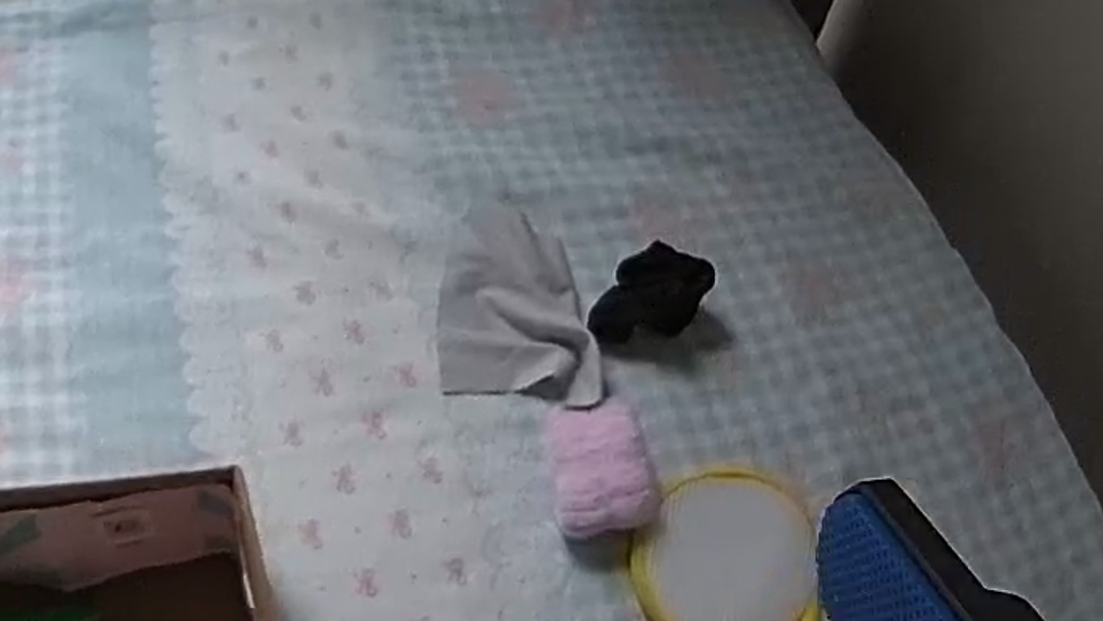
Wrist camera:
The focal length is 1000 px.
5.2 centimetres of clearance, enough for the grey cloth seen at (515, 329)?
no
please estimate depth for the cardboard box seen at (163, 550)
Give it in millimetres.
The estimated depth of the cardboard box seen at (163, 550) from the camera is 472 millimetres.
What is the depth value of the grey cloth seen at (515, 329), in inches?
The grey cloth seen at (515, 329) is at a depth of 23.7 inches.
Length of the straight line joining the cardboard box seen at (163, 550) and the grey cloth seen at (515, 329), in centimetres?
The vector from the cardboard box seen at (163, 550) to the grey cloth seen at (515, 329) has a length of 24.9 centimetres.
